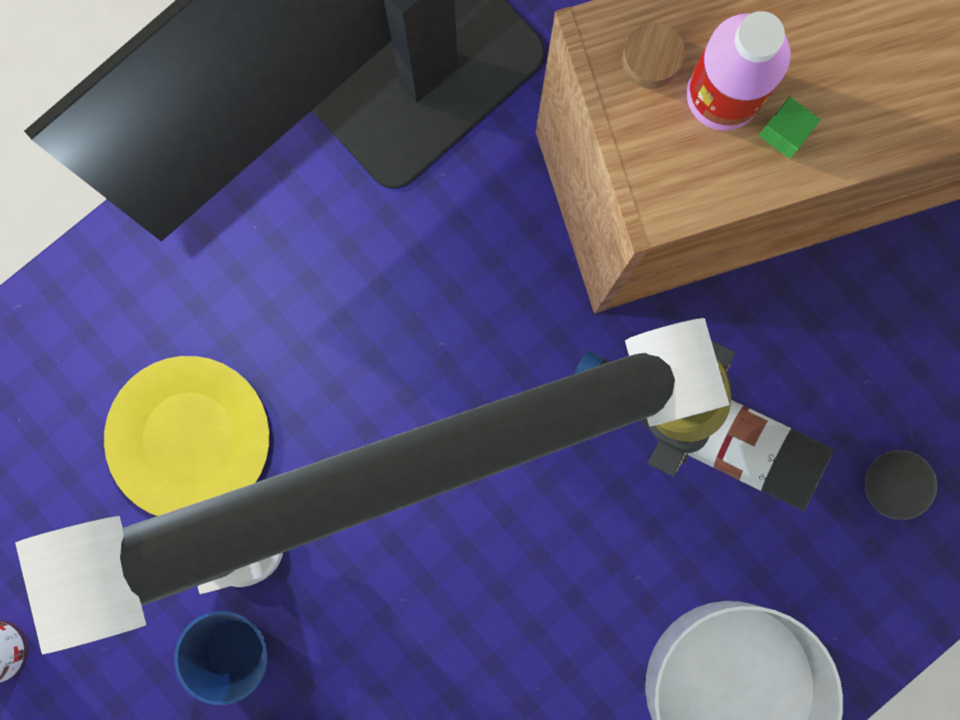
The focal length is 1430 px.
Is it the spot at pixel <436, 47> or the bottle near <738, 70> that's farther from the camera? Use a full sentence.
Answer: Of the two, the spot at pixel <436, 47> and the bottle near <738, 70>, the farther is the spot at pixel <436, 47>.
Is it the monitor near <268, 78> or the ball near <900, 484> that's farther from the camera? Use a full sentence.
Answer: Of the two, the monitor near <268, 78> and the ball near <900, 484>, the farther is the ball.
Is it the plate near <185, 434> or the spot at pixel <162, 1> that's farther from the camera? Use a full sentence.
Answer: Of the two, the plate near <185, 434> and the spot at pixel <162, 1>, the farther is the spot at pixel <162, 1>.
Distance of the spot at pixel <209, 440> from the lens (m)? Use a full sentence.
Answer: The depth of the spot at pixel <209, 440> is 1.40 m.
